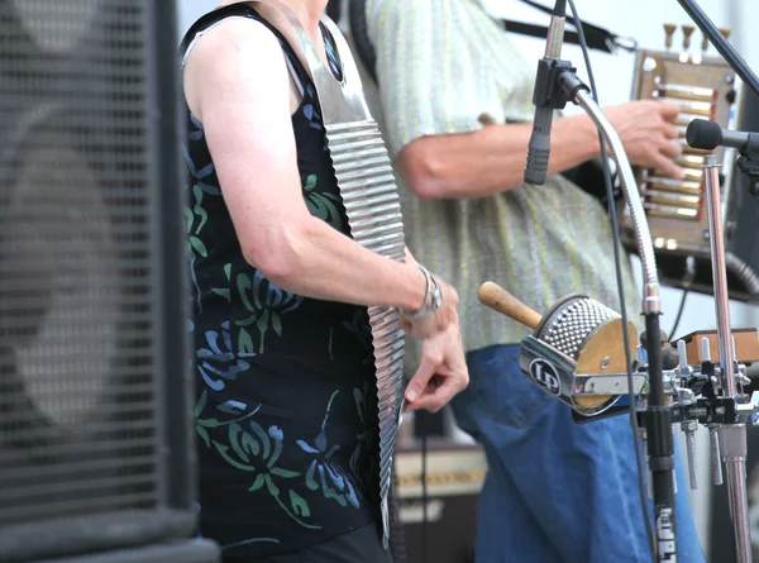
The photo places the microphone stand near (657, 409) at a depth of 7.8ft.
The photo places the silver beaded bracelet near (428, 297) at a depth of 8.3ft.
The photo places the point at (124, 42) at a depth of 6.0ft.
The photo places the point at (318, 186) at a depth of 8.3ft.
The photo places the point at (687, 76) at a depth of 10.9ft.
The photo places the point at (572, 252) at a depth of 10.2ft.
The straight-line distance between the silver beaded bracelet near (428, 297) and the microphone stand near (657, 409) is 1.2ft.
Measured in 3D, the distance from the point at (318, 186) to the point at (687, 76) is 3.4ft.
